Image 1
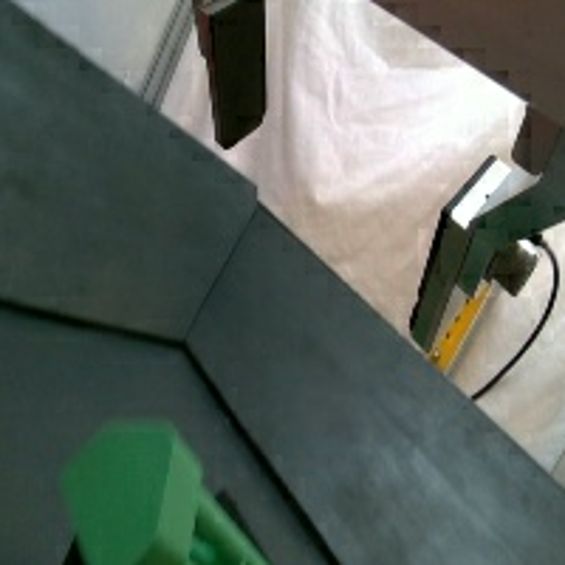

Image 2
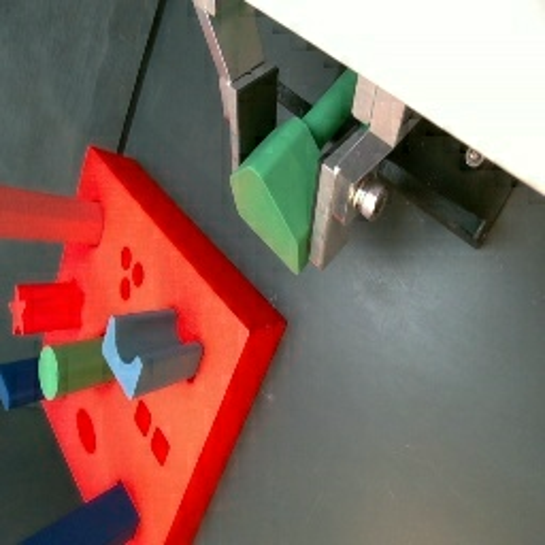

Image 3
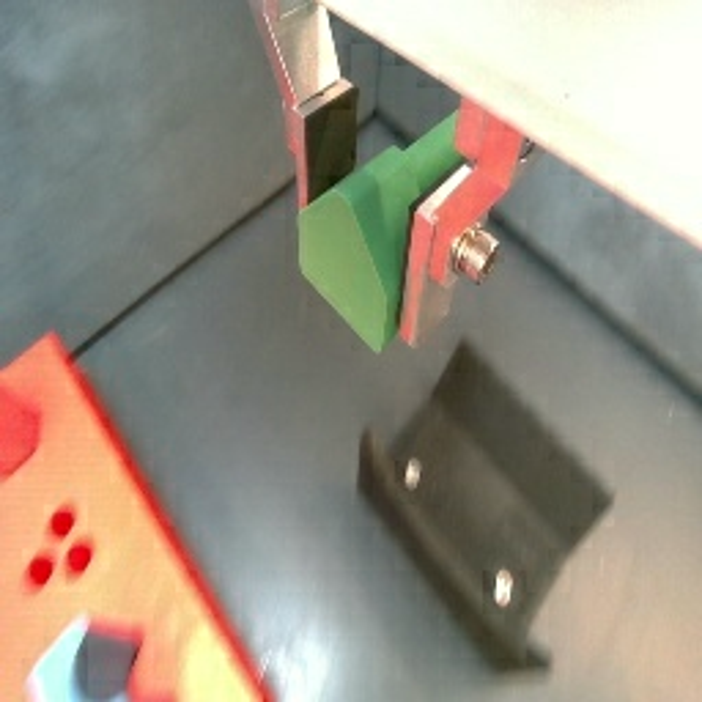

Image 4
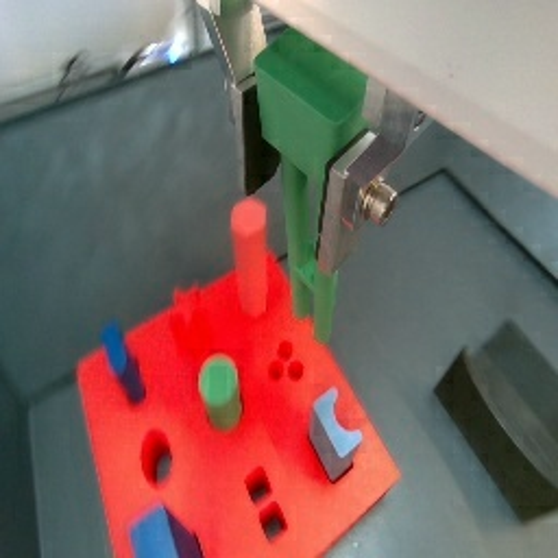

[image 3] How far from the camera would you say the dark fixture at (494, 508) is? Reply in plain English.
I'd estimate 0.286 m.
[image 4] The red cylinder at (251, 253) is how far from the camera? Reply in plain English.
Around 0.311 m.
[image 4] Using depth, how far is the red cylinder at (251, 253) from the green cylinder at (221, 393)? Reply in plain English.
About 0.096 m apart.
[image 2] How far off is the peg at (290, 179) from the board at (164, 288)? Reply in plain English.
Best guess: 0.161 m.
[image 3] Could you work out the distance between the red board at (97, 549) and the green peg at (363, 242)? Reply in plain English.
It comes to 0.205 m.
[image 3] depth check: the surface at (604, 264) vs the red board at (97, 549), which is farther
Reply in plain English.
The farther one is the surface at (604, 264).
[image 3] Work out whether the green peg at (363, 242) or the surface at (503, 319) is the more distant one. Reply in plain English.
The surface at (503, 319) sits farther back.
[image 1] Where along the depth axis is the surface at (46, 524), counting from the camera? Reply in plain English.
About 0.246 m.
